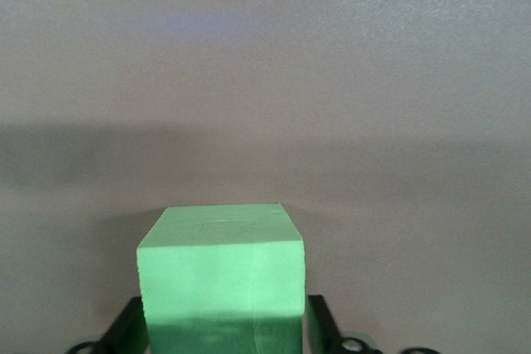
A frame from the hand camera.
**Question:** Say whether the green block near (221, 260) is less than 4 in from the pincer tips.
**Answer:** yes

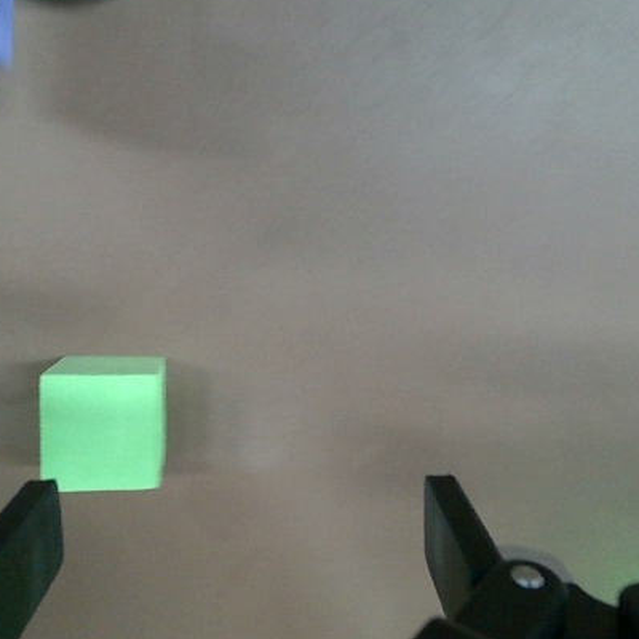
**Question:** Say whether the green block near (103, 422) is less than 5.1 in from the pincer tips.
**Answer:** no

